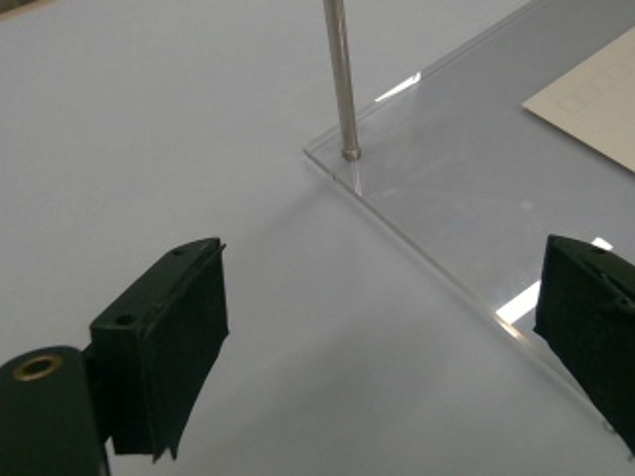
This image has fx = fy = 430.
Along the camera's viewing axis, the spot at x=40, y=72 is 26 cm out.
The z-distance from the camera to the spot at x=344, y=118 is 17 cm.
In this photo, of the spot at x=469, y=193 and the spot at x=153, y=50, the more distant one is the spot at x=153, y=50.
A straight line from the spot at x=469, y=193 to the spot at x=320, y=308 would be 7 cm long.
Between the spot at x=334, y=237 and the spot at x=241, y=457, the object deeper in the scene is the spot at x=334, y=237.
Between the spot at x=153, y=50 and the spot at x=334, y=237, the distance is 17 cm.
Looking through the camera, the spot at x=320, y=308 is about 14 cm away.
